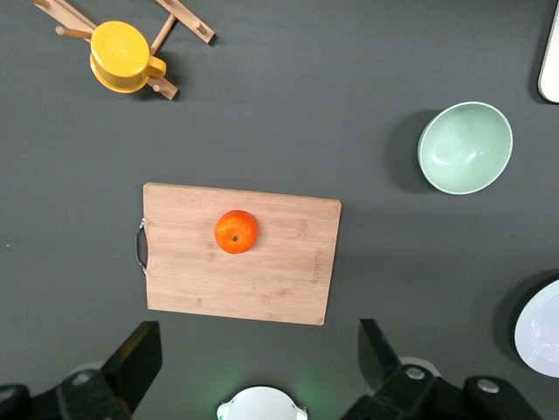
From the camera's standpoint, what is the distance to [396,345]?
0.649m

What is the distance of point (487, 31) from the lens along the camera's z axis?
49.8 centimetres

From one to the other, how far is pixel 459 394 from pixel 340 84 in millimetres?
493

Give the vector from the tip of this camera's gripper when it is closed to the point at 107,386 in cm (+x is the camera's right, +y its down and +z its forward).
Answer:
(-4.3, -1.0, -6.2)

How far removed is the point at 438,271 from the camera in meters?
0.605

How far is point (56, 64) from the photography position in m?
0.522

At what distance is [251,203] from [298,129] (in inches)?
5.61

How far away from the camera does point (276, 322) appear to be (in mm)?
641

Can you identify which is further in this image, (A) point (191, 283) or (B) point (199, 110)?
(A) point (191, 283)

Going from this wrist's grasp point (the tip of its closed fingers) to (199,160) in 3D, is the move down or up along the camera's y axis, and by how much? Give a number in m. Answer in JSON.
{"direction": "up", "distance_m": 0.150}

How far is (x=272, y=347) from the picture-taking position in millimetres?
658

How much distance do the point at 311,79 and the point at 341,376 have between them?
55.9 centimetres

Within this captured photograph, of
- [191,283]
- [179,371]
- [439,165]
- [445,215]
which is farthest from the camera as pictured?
[179,371]

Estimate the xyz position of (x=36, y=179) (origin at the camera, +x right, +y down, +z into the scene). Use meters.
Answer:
(-0.421, -0.058, 0.574)

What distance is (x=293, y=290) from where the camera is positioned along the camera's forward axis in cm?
61.0

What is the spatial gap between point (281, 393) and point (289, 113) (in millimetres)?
542

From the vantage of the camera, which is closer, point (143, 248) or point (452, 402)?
point (452, 402)

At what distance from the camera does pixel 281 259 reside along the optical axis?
593 millimetres

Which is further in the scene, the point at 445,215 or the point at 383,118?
the point at 445,215

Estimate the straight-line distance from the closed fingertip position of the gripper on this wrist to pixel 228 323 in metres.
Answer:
0.510

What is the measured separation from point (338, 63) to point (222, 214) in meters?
0.303

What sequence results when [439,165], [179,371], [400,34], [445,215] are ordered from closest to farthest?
1. [400,34]
2. [439,165]
3. [445,215]
4. [179,371]

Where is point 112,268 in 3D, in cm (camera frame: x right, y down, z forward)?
(-31.2, 10.0, 61.8)

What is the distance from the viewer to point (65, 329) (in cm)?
65.7

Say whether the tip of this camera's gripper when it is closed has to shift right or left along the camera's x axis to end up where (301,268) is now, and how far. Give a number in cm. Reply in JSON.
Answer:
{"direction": "right", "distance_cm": 4.5}

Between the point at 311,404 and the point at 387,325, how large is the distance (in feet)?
0.773

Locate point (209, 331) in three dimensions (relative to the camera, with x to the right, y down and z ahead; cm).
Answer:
(-14.0, 22.6, 65.0)
